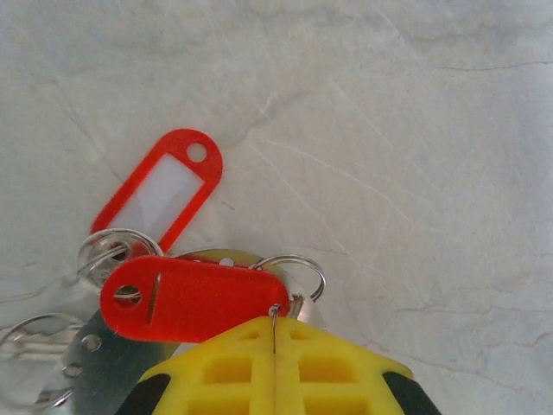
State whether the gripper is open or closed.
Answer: The gripper is closed.
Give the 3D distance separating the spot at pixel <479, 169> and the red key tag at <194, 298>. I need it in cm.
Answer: About 12.7 cm, straight-line.
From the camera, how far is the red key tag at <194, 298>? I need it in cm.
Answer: Depth: 9.3 cm.
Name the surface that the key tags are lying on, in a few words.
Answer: A grey, marble-like surface
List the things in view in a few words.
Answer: Red key tags, metal rings, keys, yellow gripper fingers
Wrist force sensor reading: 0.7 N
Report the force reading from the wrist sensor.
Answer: The wrist force sensor reads 0.7 N.
